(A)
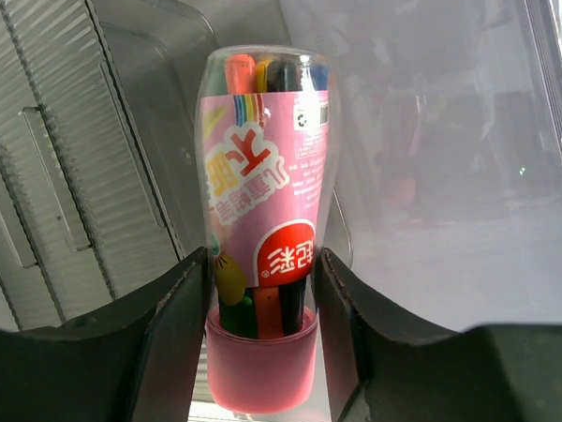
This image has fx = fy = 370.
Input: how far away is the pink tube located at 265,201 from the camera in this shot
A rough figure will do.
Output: about 11 cm
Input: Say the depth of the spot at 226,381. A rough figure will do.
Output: about 13 cm
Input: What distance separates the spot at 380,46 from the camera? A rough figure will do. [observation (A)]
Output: about 25 cm
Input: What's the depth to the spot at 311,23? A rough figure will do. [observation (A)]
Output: about 27 cm
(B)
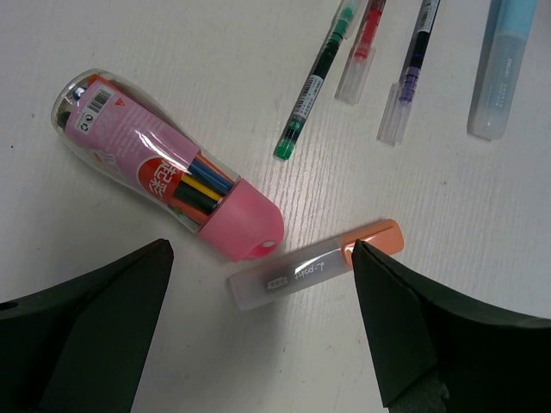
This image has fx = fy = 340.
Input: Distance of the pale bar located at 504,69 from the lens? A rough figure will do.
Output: about 24 cm
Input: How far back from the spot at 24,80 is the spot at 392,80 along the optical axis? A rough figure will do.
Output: about 4 cm
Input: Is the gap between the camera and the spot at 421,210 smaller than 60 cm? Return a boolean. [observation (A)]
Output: true
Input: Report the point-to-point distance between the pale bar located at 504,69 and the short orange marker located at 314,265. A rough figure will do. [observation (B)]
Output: about 20 cm
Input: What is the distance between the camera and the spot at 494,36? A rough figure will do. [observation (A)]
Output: about 22 cm
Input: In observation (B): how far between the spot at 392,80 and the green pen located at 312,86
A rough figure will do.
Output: about 6 cm
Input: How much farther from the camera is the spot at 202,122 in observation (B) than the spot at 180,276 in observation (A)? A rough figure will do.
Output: 11 cm
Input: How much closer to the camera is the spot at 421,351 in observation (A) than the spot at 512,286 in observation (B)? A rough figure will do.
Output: 21 cm
